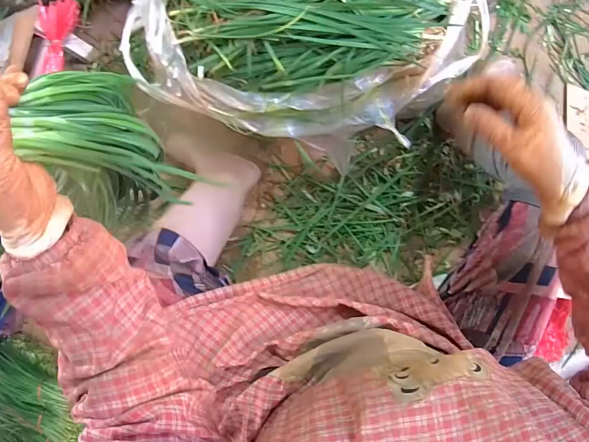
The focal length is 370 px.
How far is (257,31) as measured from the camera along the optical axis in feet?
1.626

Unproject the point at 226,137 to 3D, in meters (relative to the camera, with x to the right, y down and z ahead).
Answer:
(-0.166, -0.205, 0.891)

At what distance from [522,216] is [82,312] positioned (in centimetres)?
46.0

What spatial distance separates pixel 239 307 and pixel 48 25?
0.894 metres

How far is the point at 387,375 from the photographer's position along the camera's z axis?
286mm

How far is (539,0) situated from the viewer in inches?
30.49

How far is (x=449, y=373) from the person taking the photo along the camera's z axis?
256 millimetres

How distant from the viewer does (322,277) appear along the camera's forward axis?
532 millimetres

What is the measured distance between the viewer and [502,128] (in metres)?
0.242

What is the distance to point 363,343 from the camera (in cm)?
38.0

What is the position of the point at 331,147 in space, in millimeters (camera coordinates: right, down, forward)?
(75, -145, 738)

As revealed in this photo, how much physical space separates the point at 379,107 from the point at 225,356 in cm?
43.0

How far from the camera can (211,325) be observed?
1.541 ft

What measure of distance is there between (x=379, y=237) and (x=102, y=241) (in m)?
0.648

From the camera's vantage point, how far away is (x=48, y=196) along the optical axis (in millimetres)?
216

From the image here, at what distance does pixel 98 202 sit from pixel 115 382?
0.278 meters

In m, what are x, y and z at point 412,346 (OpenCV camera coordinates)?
(0.124, 0.130, 0.358)
